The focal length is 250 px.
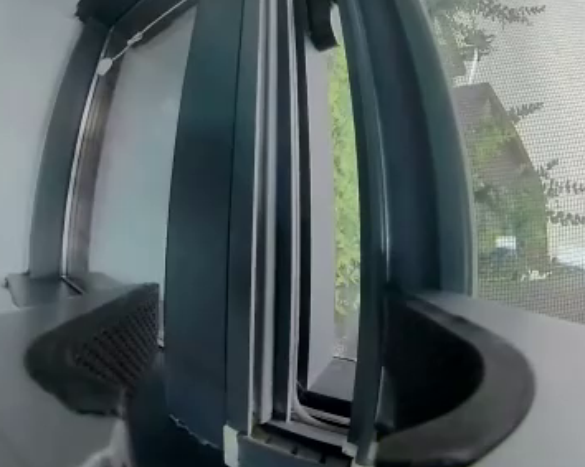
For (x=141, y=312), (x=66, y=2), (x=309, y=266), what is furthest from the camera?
(x=66, y=2)

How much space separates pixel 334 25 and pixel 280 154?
0.130 metres

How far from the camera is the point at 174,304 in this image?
6.60 inches

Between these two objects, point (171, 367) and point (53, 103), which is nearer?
point (171, 367)

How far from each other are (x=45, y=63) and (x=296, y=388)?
0.869m

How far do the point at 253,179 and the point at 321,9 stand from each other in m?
0.164

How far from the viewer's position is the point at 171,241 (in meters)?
0.170

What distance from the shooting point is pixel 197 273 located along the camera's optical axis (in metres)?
0.156

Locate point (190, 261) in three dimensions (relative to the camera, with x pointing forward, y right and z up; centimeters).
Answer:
(15.9, -6.5, -2.0)

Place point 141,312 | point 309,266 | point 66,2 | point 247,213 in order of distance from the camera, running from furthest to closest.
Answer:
1. point 66,2
2. point 309,266
3. point 247,213
4. point 141,312

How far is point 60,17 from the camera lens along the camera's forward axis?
356mm

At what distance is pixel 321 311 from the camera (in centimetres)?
17.3

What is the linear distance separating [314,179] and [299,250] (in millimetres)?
47

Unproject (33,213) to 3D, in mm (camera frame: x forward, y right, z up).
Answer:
(421, -602, 5)

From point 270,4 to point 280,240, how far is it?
0.157 metres

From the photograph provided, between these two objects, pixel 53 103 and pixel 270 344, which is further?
pixel 53 103

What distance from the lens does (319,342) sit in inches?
6.66

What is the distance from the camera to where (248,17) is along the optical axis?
0.398 feet

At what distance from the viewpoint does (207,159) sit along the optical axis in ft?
0.498

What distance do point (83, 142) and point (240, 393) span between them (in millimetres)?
690

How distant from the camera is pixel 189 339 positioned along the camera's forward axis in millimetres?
161

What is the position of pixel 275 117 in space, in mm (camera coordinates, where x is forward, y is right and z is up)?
(133, -9, 66)

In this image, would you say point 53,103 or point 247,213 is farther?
point 53,103
